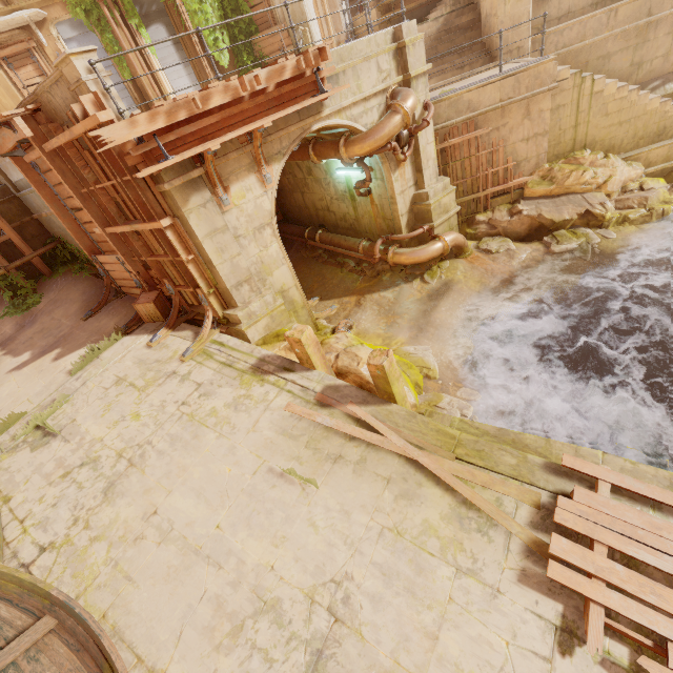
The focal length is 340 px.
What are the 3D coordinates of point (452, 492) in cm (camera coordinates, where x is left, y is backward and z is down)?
(-174, -504, 234)

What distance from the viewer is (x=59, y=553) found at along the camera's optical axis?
17.1 ft

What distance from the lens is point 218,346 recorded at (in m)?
7.98

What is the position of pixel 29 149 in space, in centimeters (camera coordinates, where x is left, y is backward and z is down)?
(733, -805, -446)

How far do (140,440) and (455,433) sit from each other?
586 centimetres

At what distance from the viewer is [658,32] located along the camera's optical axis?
445 inches

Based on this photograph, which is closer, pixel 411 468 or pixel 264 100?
pixel 411 468

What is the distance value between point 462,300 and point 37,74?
1818cm

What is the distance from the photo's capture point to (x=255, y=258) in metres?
8.23

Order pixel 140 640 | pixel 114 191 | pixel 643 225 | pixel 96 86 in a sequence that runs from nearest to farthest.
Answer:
pixel 140 640, pixel 96 86, pixel 114 191, pixel 643 225

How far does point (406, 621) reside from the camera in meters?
4.02

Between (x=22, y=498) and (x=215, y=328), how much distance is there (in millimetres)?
4669

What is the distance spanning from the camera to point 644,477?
5.09 m

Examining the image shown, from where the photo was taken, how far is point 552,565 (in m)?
4.05

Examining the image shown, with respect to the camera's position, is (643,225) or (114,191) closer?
(114,191)

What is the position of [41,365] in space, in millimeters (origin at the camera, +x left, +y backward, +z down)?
(7560, -8625, 741)

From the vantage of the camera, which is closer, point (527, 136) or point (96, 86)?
point (96, 86)

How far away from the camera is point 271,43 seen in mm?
15195

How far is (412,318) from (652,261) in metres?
6.88

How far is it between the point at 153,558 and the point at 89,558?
1036 millimetres

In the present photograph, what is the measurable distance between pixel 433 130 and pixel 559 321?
6.55 metres

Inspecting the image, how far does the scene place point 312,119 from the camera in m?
7.77

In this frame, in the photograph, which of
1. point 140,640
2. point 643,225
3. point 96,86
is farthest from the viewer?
point 643,225
